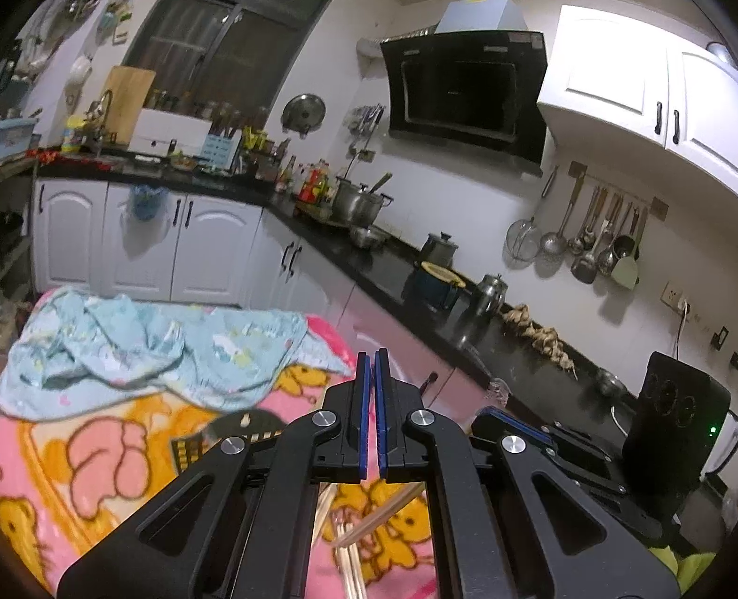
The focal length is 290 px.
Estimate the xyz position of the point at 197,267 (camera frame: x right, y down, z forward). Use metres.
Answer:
(-0.884, -0.160, 1.301)

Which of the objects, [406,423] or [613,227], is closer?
[406,423]

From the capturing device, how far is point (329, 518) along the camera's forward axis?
0.321 m

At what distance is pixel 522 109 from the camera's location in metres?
0.796

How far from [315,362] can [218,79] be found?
1.880m

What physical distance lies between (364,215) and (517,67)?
0.927 meters

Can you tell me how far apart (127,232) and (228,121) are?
0.976m

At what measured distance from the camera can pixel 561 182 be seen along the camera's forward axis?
34.43 inches

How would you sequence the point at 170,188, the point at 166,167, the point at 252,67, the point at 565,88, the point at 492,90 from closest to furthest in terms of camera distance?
the point at 565,88, the point at 492,90, the point at 170,188, the point at 166,167, the point at 252,67

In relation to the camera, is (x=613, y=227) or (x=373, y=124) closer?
(x=613, y=227)

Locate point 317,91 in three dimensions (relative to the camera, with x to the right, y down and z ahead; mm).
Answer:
(-359, -1443, 1619)

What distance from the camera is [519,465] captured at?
2.19 inches

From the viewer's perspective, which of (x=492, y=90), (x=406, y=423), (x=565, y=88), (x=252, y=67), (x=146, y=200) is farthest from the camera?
(x=252, y=67)

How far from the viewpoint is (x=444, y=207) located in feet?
4.182

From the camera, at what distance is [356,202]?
1.238 m

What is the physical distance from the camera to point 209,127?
136.2 cm

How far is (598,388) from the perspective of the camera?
658mm

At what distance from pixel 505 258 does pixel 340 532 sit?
1.073 metres

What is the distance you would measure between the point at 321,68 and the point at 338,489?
225.1 cm

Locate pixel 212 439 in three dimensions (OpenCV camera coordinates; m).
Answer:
(-0.167, 0.150, 0.251)

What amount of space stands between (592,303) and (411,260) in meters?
0.778

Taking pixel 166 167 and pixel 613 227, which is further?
pixel 166 167

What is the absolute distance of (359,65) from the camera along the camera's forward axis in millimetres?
1655
